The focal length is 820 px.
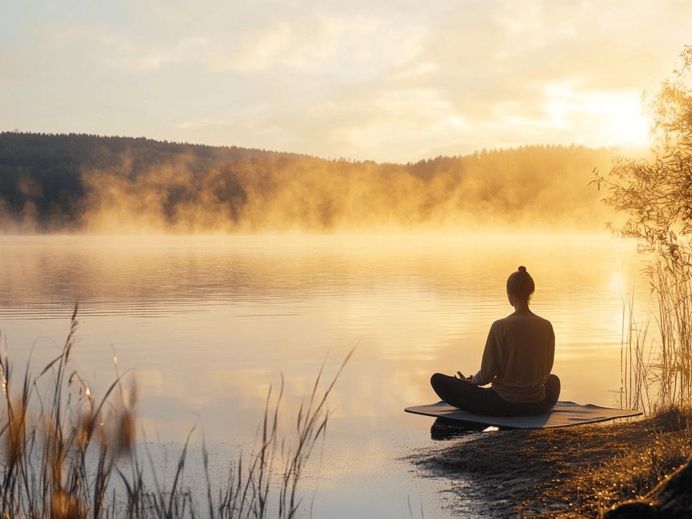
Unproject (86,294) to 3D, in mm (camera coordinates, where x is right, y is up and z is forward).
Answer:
(-7063, -960, 22294)

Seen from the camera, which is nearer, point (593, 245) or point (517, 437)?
point (517, 437)

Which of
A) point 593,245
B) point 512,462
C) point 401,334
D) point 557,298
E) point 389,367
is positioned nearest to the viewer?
point 512,462

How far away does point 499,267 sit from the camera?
34531 mm

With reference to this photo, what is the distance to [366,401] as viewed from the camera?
9590 millimetres

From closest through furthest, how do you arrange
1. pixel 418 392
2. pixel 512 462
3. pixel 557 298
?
1. pixel 512 462
2. pixel 418 392
3. pixel 557 298

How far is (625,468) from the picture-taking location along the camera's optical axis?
540 centimetres

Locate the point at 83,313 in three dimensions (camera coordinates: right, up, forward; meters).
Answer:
(-5.79, -1.20, 18.09)

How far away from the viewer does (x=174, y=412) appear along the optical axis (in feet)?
29.5

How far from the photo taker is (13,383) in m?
8.50

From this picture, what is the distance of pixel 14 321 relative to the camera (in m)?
16.5

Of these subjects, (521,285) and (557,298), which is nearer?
(521,285)

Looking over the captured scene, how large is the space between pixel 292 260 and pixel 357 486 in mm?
34921

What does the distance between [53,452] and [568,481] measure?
3445 mm

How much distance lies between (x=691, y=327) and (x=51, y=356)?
9274 mm

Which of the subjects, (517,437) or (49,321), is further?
(49,321)

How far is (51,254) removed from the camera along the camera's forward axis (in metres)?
46.9

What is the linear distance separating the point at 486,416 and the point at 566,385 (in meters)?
2.89

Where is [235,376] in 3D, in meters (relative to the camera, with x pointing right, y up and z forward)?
(-1.51, -1.59, 11.16)

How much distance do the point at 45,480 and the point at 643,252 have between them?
9521 mm

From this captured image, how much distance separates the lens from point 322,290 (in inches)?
957

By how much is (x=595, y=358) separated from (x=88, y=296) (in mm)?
14187

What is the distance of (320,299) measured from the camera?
2154 centimetres
